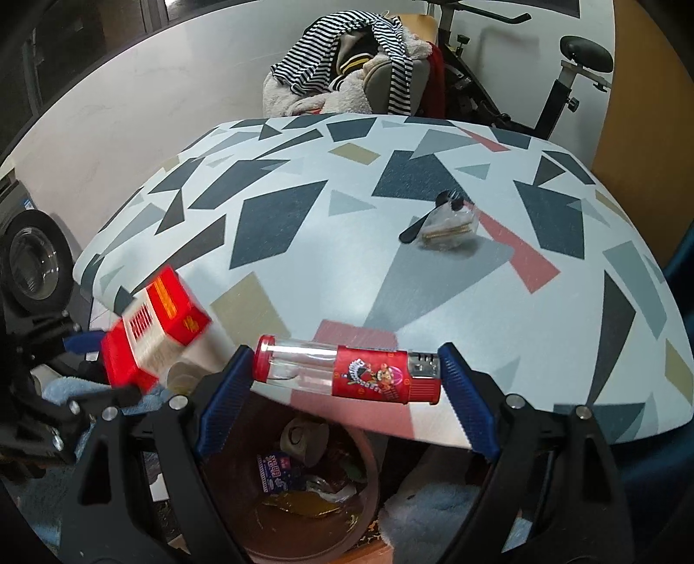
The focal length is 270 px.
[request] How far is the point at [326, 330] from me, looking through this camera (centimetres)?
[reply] Roughly 19 centimetres.
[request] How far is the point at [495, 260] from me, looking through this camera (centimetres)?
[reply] Roughly 21 centimetres.
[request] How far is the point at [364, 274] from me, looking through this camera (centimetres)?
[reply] Roughly 22 centimetres.
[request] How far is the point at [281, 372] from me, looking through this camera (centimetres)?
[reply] Roughly 11 centimetres.
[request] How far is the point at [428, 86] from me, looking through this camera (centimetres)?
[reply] Roughly 74 centimetres.
